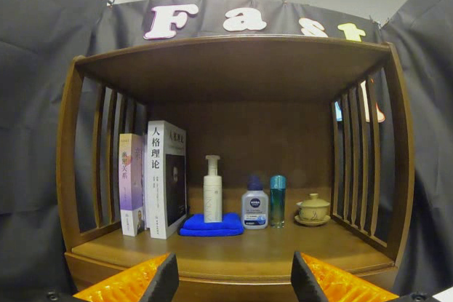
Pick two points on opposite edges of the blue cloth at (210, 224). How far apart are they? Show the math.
Actual size ≈ 12.7 cm
Opposite edges: (181, 226), (241, 223)
Size in pixels = √((241 − 181)² + (226 − 223)²) = 60 px
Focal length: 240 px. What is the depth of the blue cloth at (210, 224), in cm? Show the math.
Distance from the camera = focal length × actual size ÷ size in pixels = 240 × 12.7 ÷ 60 = 50.8 cm
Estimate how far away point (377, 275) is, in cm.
26.7
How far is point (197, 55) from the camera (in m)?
0.367
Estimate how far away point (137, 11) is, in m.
1.054
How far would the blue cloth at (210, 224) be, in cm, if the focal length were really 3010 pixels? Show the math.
Distance from the camera = focal length × actual size ÷ size in pixels = 3010 × 12.7 ÷ 60 = 637.1 cm
